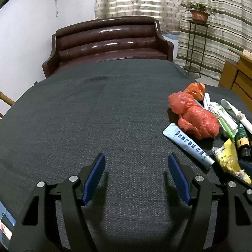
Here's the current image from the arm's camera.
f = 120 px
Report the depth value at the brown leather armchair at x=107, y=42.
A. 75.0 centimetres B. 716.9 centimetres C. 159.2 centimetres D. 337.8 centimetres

C

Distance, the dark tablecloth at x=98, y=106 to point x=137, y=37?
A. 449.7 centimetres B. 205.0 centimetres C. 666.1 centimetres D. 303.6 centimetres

B

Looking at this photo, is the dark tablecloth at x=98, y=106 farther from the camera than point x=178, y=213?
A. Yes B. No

A

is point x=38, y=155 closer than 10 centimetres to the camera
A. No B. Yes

A

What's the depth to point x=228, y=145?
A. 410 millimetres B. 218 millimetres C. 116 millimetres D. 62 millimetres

C

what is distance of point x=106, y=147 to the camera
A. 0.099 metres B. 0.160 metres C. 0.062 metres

B

